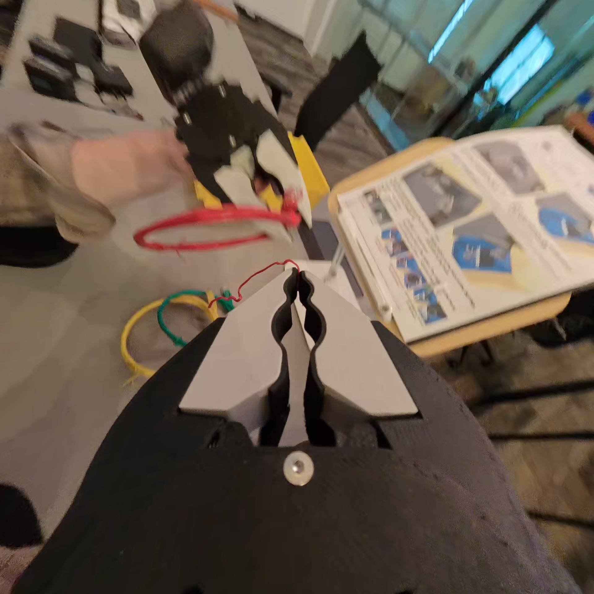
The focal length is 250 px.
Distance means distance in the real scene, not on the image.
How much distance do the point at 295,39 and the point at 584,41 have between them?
421.7 centimetres

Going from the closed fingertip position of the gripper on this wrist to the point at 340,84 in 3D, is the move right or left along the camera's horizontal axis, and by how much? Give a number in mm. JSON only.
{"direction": "right", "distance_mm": 194}

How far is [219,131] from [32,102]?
57.3 cm

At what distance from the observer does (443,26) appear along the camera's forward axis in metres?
4.436

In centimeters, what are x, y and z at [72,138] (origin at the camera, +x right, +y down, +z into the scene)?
(-26.2, -18.6, 29.1)

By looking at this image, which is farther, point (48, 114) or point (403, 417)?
point (48, 114)

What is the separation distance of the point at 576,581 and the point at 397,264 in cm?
227.0

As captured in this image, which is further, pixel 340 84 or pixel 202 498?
pixel 340 84

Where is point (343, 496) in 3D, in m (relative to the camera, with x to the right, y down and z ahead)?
(0.008, 0.037, 0.046)

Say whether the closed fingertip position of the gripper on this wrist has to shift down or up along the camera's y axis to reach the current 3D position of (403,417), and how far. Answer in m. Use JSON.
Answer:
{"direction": "down", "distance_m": 0.045}

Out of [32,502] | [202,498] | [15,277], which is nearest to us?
[202,498]

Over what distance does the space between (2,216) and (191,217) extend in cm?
29.4

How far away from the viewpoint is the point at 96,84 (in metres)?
0.666

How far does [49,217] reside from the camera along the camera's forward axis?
312 mm

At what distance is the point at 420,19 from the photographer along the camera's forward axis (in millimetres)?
4300

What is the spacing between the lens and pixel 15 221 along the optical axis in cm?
29.9

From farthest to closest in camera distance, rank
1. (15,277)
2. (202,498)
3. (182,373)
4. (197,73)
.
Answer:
1. (15,277)
2. (197,73)
3. (182,373)
4. (202,498)

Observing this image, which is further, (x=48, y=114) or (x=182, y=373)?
(x=48, y=114)

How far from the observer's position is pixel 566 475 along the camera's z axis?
1.699 metres

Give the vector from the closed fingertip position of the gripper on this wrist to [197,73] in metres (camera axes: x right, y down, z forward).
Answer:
(-0.070, -0.142, 0.022)

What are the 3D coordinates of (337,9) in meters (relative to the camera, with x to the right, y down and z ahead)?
(0.610, -4.313, 3.738)

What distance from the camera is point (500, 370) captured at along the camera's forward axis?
1975 millimetres

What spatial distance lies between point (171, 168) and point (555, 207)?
525 mm

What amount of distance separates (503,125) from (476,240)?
238.84 inches

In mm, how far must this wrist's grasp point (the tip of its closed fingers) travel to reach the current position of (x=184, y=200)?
484

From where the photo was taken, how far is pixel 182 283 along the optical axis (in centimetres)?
43.6

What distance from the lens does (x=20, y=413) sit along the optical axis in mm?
279
